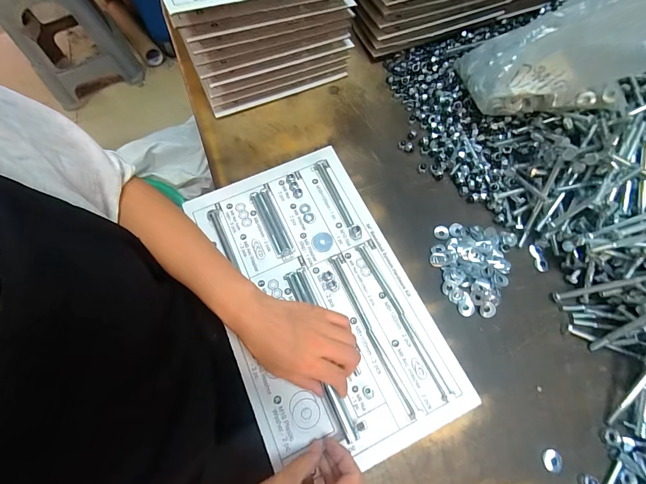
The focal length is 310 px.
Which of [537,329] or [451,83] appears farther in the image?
[451,83]

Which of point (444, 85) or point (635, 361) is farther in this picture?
point (444, 85)

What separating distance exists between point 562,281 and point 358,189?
0.978ft

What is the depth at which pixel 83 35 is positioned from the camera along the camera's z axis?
5.294ft

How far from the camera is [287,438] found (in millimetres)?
346

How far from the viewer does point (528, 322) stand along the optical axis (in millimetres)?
392

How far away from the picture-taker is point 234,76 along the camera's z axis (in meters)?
0.47

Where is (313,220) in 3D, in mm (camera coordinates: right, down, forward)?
(-13, -32, 452)

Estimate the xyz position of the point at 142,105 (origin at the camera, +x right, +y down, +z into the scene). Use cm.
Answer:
(-90.0, -67.9, 156.4)

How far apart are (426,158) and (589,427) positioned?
386 millimetres

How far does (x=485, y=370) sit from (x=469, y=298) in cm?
8.6

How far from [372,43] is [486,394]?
558mm

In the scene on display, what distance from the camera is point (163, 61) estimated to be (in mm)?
1567

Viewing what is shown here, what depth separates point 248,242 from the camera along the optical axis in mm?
438

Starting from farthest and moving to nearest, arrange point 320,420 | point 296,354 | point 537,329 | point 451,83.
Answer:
point 451,83
point 537,329
point 320,420
point 296,354

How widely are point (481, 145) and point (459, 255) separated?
0.570 ft

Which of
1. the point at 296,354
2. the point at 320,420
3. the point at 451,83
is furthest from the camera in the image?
the point at 451,83

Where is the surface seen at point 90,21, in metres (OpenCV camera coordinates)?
(-0.970, -0.921, 1.311)

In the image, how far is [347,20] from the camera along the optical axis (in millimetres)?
475

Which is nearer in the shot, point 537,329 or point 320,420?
point 320,420

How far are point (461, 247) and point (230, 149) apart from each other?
0.37 meters

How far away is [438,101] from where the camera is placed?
0.50 m

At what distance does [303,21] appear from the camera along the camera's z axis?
44.6 cm
